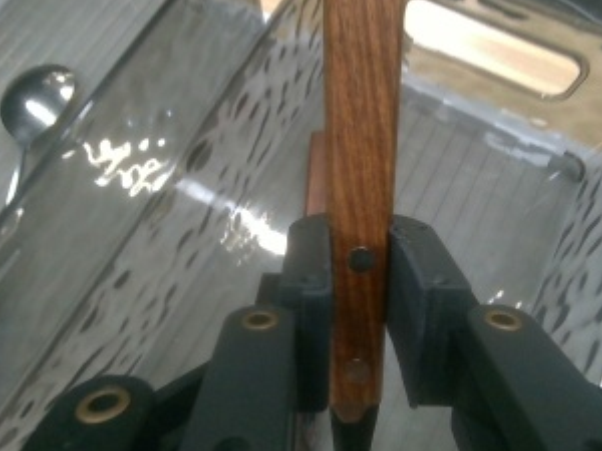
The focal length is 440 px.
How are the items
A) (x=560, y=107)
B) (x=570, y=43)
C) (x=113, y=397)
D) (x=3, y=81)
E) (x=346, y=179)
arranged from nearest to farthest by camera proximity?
(x=113, y=397) → (x=346, y=179) → (x=570, y=43) → (x=560, y=107) → (x=3, y=81)

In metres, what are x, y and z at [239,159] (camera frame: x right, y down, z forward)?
(-0.027, -0.029, 0.194)

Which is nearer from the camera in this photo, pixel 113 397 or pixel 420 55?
pixel 113 397

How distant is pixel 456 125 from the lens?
0.233 metres

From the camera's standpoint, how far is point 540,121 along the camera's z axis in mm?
217

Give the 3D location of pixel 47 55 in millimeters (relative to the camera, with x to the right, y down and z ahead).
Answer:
(-146, -98, 255)

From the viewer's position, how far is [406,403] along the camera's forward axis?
0.192 metres

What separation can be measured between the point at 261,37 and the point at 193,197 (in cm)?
6.6

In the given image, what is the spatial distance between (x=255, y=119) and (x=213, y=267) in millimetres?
75

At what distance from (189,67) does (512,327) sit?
0.602 ft

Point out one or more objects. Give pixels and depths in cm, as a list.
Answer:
- wooden handle [360, 131]: 7.8 cm

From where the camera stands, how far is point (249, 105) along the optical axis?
0.590ft

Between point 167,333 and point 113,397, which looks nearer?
point 113,397

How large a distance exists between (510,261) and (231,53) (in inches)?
7.04

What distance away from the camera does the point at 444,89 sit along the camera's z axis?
0.233 metres

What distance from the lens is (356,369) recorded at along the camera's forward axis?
93 millimetres

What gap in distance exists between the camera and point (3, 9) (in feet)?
0.868

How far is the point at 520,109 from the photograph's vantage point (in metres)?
0.217
